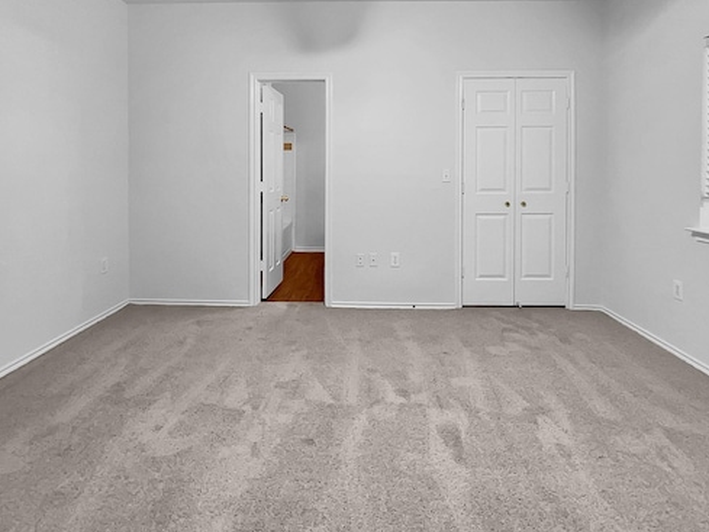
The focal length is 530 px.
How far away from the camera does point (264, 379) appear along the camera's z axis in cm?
301

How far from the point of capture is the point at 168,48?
4.46 metres

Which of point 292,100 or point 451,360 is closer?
point 451,360

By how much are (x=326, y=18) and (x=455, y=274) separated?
2.47 metres

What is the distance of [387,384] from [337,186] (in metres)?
2.15

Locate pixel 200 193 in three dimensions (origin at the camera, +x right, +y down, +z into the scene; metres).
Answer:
(-1.35, -0.64, 4.61)

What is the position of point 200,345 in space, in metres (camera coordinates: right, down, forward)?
(-1.04, 0.53, 3.60)

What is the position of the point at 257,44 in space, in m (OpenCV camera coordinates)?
(-0.83, -1.90, 4.44)

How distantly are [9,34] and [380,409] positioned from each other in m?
2.94

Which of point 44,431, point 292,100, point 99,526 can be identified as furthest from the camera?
point 292,100

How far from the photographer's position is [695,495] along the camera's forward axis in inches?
74.9

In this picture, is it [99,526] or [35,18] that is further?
[35,18]

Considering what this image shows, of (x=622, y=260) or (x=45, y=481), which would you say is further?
(x=622, y=260)

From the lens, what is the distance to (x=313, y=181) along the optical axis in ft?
26.9

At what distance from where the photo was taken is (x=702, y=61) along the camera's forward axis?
3130 millimetres

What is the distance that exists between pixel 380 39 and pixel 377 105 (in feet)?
1.80

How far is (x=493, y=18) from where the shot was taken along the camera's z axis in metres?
4.38

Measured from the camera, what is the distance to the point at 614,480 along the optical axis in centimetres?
199

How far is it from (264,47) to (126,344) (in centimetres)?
266

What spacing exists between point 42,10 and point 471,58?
3.20 metres

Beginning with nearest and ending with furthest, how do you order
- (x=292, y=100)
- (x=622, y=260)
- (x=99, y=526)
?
1. (x=99, y=526)
2. (x=622, y=260)
3. (x=292, y=100)

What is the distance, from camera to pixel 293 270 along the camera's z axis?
666 cm

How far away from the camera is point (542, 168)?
454 centimetres
